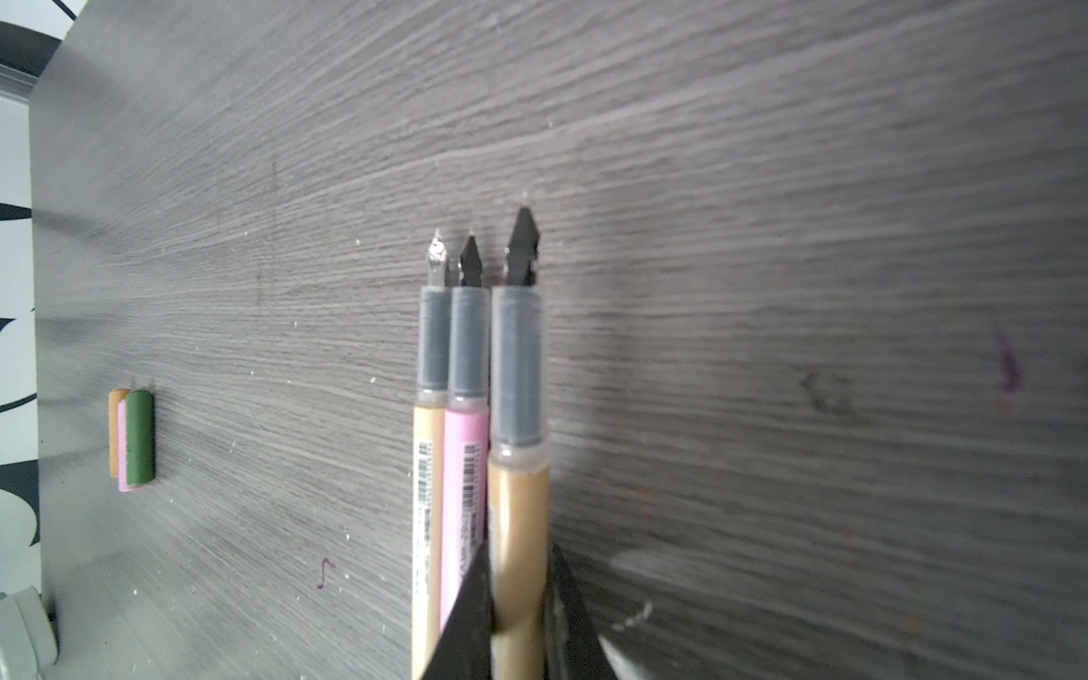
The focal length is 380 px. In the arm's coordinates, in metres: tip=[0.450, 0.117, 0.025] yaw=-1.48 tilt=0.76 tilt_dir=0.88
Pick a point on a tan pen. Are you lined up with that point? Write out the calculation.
Tan pen: at (517, 506)
Spot straight below the gripper: (533, 548)
Gap right in the picture ~ 0.011 m (measured parallel to the ground, though from here the point appears left of the landing spot)
Gap up in the picture ~ 0.020 m
Picture right, in the arm's axes = (cos(yaw), sin(yaw)) = (cos(-1.48), sin(-1.48)) = (0.091, -0.996)
Picture up, in the arm's axes = (-sin(yaw), cos(yaw)) = (0.996, 0.091)
Move = gap right * picture right + gap up * picture up = 0.011 * (0.091, -0.996) + 0.020 * (0.996, 0.091) = (0.021, -0.009) m
Target = tip + move = (0.450, 0.117) + (0.021, -0.009) = (0.471, 0.108) m
Length of the move = sqrt(0.021**2 + (-0.009)**2) = 0.023 m
Lined up (within 0.02 m)? 0.023 >= 0.02, so no
